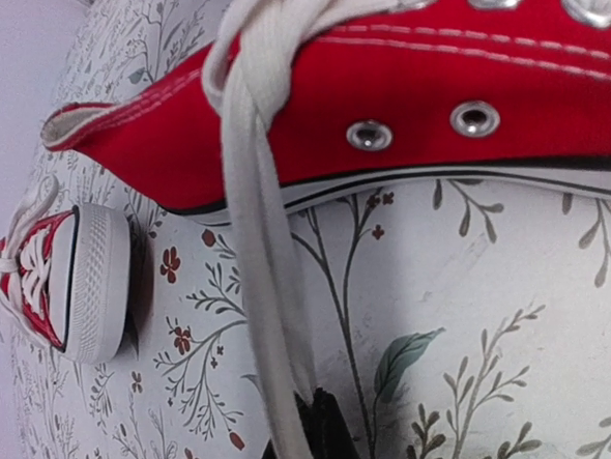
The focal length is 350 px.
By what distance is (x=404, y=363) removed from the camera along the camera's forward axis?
0.297 feet

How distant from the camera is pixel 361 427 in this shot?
0.09m

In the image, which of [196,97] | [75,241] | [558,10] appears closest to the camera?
[558,10]

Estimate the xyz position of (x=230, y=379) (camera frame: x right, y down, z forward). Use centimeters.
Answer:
(-2.9, 5.7, 12.4)

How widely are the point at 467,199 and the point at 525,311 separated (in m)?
0.03

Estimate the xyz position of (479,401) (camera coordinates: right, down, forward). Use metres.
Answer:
(0.045, 0.045, 0.076)

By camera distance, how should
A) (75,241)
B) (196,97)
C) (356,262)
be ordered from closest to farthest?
(196,97) < (356,262) < (75,241)

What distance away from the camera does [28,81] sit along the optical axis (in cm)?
43.2

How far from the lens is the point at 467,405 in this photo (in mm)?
78

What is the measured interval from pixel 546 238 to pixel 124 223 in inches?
6.46

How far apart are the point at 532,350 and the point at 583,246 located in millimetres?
29

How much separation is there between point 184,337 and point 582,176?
0.15 metres

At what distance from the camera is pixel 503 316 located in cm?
7.8

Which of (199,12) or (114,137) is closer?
(114,137)

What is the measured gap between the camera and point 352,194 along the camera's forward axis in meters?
0.11

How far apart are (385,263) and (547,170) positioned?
0.174ft

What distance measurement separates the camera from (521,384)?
2.81 inches

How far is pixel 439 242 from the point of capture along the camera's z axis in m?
0.09

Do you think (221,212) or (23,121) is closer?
(221,212)

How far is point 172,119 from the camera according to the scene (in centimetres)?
7.3

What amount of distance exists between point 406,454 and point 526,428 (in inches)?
1.35

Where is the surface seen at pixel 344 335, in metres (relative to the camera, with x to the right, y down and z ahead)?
(0.012, 0.032, 0.102)

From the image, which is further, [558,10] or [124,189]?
[124,189]
